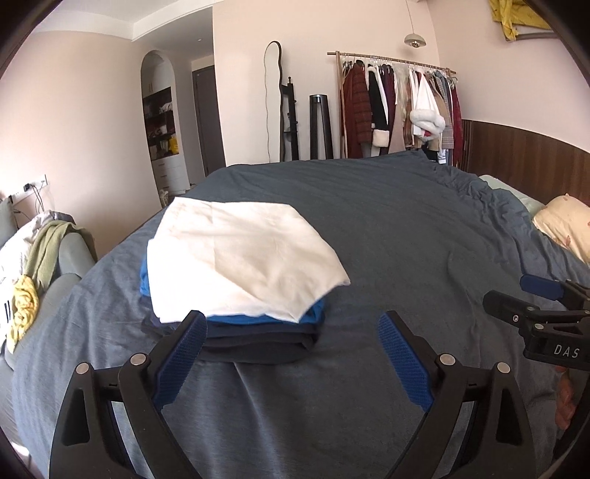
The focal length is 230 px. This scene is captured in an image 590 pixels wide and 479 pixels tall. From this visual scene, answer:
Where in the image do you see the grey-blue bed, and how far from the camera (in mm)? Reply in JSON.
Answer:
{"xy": [387, 228], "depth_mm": 552}

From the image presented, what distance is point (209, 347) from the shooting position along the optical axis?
272mm

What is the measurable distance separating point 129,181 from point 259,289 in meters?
2.307

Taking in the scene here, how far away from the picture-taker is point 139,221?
76.77 inches

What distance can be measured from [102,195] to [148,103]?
2.256m

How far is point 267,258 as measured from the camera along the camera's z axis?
0.246 m

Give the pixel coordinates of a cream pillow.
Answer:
[564,224]

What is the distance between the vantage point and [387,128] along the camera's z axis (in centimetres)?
122.2

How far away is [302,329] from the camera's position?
0.259 m

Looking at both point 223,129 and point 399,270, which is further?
point 223,129

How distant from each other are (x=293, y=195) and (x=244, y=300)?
0.675 metres

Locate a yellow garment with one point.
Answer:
(33,280)

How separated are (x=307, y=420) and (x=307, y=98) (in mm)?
1930

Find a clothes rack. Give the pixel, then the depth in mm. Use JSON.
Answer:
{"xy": [398, 107], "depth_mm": 1170}

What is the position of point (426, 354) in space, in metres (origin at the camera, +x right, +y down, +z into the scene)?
(0.051, 0.039, 0.069)

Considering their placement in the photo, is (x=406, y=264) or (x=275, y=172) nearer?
(x=406, y=264)

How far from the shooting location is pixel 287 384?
23.2 cm

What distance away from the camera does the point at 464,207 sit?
65.9 cm

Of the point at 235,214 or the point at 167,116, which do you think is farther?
the point at 167,116

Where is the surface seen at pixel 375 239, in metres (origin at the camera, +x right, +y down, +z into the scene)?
(0.198, -0.027, 0.511)

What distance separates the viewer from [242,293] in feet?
0.675
